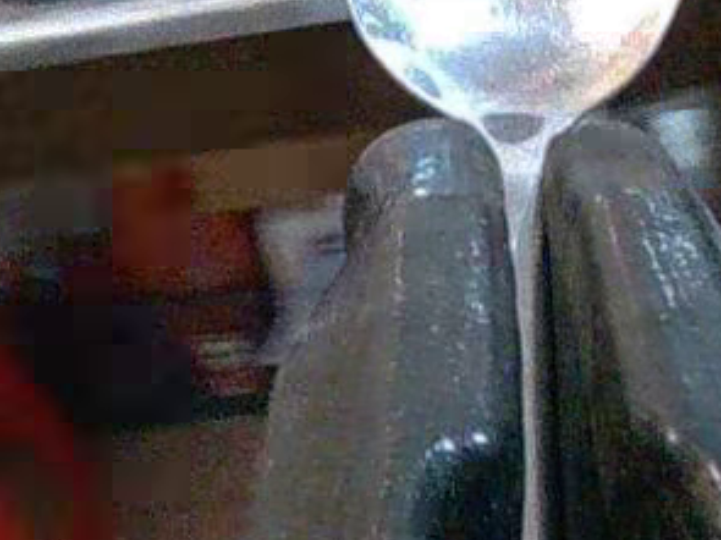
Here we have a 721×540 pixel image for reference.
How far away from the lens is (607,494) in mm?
64

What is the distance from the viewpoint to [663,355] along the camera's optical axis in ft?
0.204

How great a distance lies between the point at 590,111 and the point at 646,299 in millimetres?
47

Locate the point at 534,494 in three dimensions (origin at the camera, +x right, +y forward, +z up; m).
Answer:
(0.012, 0.073, -0.016)

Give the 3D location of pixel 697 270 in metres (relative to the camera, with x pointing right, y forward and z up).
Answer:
(0.023, 0.068, 0.000)

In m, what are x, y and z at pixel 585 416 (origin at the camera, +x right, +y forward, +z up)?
(0.015, 0.068, -0.010)

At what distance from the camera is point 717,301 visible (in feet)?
0.215

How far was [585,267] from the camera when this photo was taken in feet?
0.236

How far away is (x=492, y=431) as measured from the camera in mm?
61

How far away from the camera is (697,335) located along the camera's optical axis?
63 millimetres

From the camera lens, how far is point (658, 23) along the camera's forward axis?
0.108 meters

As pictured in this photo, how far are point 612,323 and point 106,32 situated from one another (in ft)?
1.493

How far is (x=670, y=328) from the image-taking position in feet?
0.209

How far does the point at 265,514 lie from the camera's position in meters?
0.062
